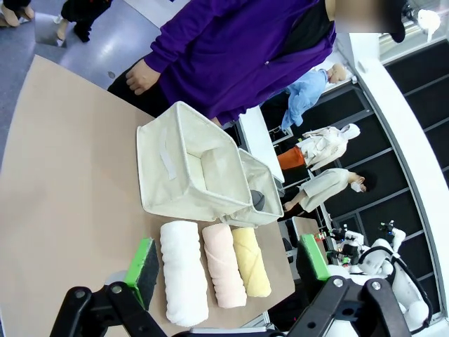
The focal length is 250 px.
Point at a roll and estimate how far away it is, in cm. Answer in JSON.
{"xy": [222, 260], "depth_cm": 59.4}
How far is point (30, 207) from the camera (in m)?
0.29
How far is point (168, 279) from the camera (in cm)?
45.4
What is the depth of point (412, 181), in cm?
332.9
